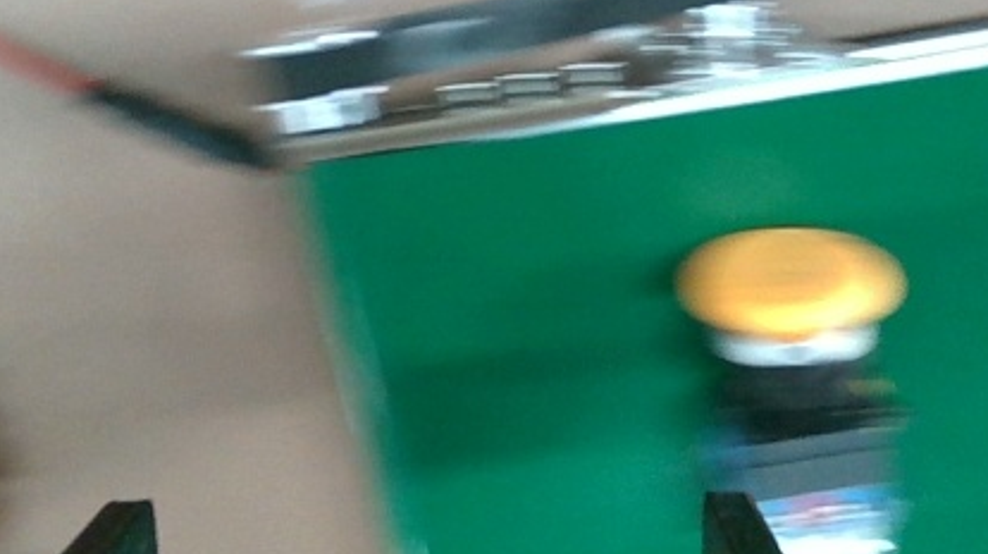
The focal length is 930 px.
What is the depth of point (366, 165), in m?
0.21
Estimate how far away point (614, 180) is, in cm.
21.4
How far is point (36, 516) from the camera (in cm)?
32.0
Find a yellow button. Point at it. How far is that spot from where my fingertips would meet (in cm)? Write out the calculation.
Where the fingertips would meet: pixel (436, 518), depth ≈ 16.4 cm
Yellow button: pixel (760, 282), depth ≈ 21.3 cm
Ahead = object depth - fingertip depth = 21.3 - 16.4 = 4.9 cm
Right of the fingertips ≈ 7.2 cm
Down from the fingertips ≈ -3.6 cm
Total distance = √(ahead² + right² + down²) = √(4.9² + 7.2² + (-3.6)²) = 9.4 cm
